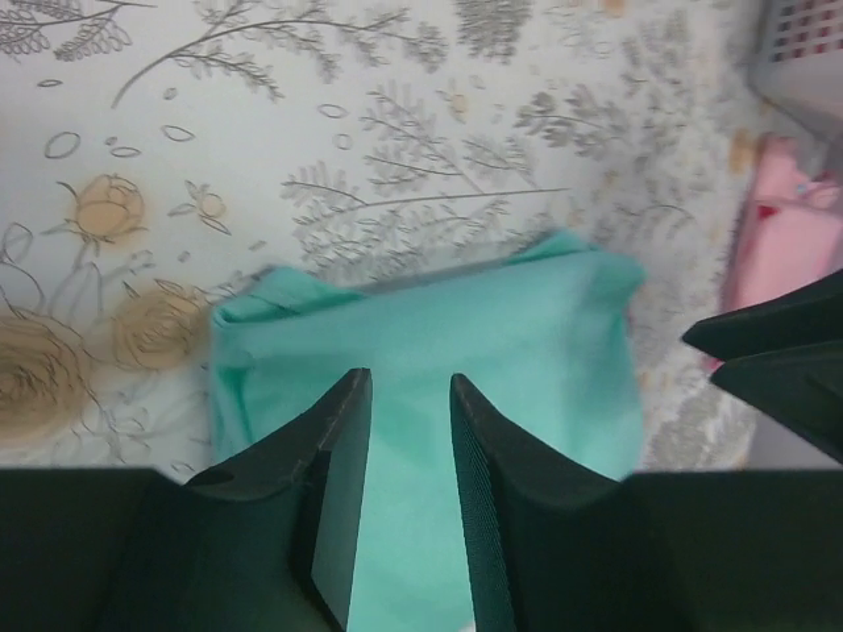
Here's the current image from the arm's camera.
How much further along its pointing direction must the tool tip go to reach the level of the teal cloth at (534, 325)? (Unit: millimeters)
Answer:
76 mm.
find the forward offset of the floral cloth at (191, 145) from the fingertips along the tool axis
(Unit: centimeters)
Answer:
6.1 cm.
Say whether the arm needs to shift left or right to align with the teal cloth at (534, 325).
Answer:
Right.
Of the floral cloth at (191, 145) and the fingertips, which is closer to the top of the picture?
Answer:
The floral cloth at (191, 145).
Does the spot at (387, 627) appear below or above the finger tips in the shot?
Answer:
Below.
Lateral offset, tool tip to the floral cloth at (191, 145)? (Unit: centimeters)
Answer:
Left: 6.7 cm.
